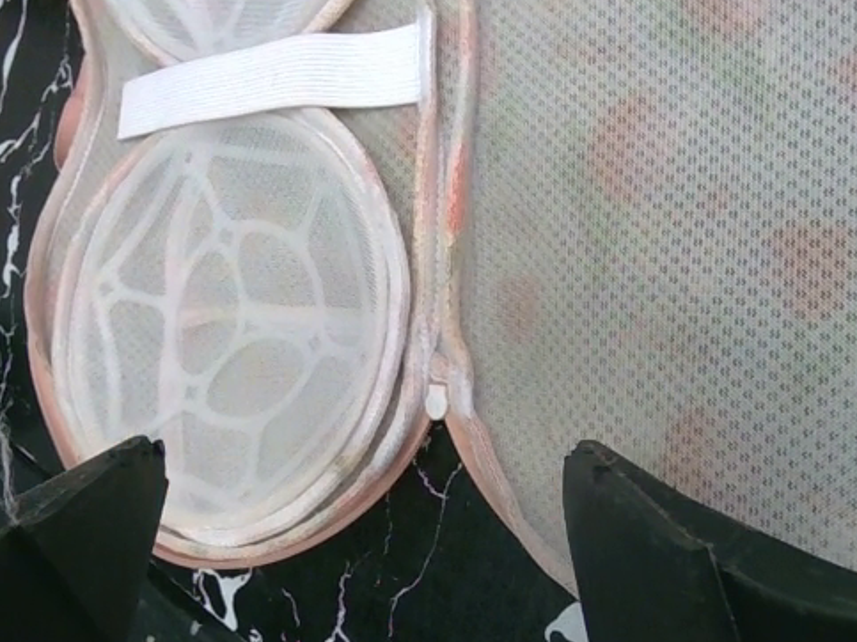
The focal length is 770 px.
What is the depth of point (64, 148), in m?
0.308
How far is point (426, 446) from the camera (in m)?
0.237
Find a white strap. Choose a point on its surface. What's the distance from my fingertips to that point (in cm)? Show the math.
Where the fingertips would meet: pixel (358, 455), depth ≈ 14.9 cm
White strap: pixel (332, 71), depth ≈ 23.3 cm
Forward = object depth - fingertip depth = 23.3 - 14.9 = 8.4 cm
Right of the fingertips ≈ -1.2 cm
Down from the fingertips ≈ -10.7 cm
Total distance = √(forward² + right² + down²) = √(8.4² + (-1.2)² + (-10.7)²) = 13.7 cm
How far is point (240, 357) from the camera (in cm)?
27.1
